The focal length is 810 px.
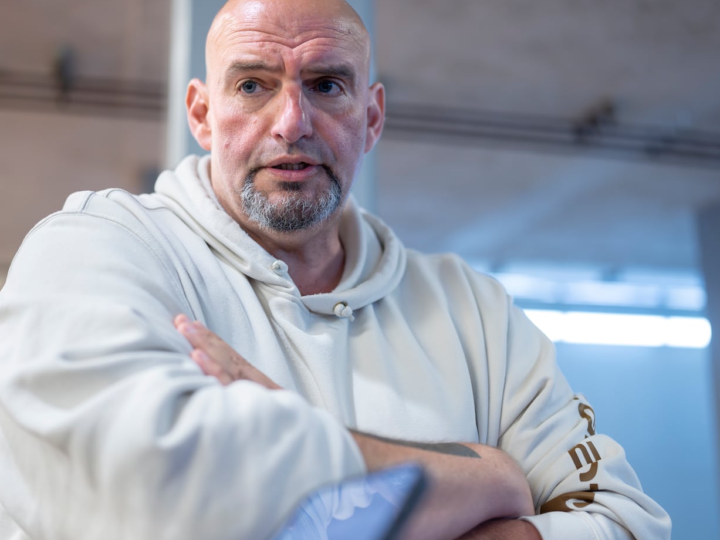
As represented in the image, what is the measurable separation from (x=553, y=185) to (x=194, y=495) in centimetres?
553

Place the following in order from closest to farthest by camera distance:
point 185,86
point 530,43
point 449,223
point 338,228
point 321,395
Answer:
point 321,395, point 338,228, point 185,86, point 530,43, point 449,223

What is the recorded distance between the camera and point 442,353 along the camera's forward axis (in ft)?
4.22

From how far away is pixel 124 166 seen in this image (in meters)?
5.29

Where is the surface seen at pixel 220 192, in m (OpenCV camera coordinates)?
(-0.23, -0.13, 1.34)

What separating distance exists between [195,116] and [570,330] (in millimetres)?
8130

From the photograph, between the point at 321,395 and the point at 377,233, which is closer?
the point at 321,395

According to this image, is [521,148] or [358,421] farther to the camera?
[521,148]

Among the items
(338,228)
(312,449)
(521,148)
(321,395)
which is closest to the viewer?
(312,449)

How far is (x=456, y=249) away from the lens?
24.6 ft

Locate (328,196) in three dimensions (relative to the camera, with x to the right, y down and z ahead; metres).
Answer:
(-0.05, -0.12, 1.29)

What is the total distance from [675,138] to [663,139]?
2.9 inches

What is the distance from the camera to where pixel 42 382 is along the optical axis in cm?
79

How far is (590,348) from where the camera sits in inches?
309

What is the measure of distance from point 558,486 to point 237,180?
66 cm

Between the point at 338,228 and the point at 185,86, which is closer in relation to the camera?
the point at 338,228

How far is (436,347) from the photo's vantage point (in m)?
1.30

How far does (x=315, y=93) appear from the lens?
4.22ft

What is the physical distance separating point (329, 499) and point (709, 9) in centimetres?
377

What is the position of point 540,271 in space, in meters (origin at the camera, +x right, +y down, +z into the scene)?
(1.78, 0.01, 8.10)

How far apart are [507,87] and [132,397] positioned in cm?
406

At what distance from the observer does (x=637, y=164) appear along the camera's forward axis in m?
5.59

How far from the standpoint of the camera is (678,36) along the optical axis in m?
4.04
